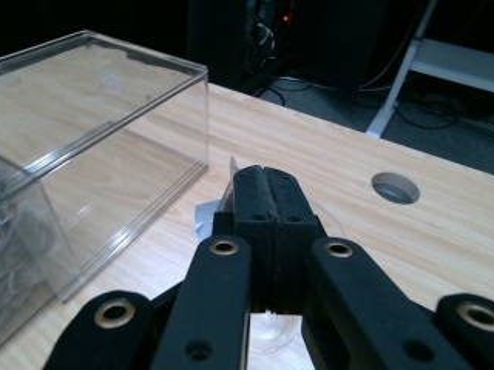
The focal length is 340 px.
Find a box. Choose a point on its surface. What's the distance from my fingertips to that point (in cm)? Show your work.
Where the fingertips would meet: at (260, 204), depth ≈ 11.2 cm
Box: at (81, 111), depth ≈ 37.0 cm
Ahead = object depth − fingertip depth = 37.0 − 11.2 = 25.8 cm
Right of the fingertips ≈ -17.8 cm
Down from the fingertips ≈ -8.7 cm
Distance = √(ahead² + right² + down²) = √(25.8² + (-17.8)² + (-8.7)²) = 32.5 cm
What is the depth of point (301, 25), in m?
1.74
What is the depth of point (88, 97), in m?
0.37
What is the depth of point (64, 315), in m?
0.24
